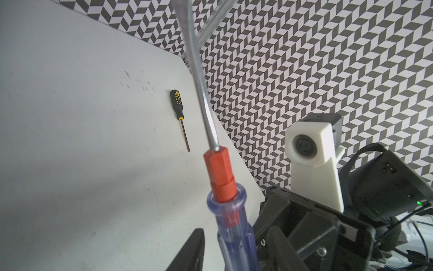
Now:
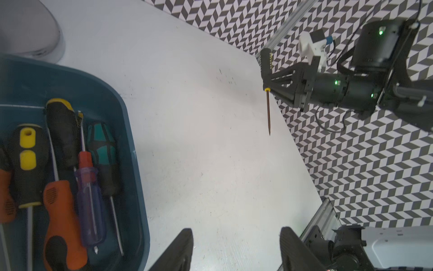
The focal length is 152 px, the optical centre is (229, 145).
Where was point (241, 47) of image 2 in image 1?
[161, 45]
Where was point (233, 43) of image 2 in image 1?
[149, 39]
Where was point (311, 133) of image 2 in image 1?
[247, 135]
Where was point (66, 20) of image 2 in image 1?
out of view
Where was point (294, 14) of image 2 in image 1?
[216, 13]
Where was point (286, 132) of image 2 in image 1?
[223, 138]
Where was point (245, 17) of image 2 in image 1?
[157, 8]
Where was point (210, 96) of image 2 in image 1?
[111, 109]
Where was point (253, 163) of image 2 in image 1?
[185, 187]
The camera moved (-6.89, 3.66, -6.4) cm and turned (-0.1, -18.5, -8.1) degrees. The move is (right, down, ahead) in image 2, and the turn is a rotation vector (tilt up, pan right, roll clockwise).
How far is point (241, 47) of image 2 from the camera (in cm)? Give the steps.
Same point in image 1: (161, 45)
Lens distortion: small, but non-square pixels can throw off triangulation
Estimated depth ~ 71.0 cm
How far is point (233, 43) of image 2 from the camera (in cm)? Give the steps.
Same point in image 1: (149, 39)
Lens distortion: small, but non-square pixels can throw off triangulation
Estimated depth ~ 66.8 cm
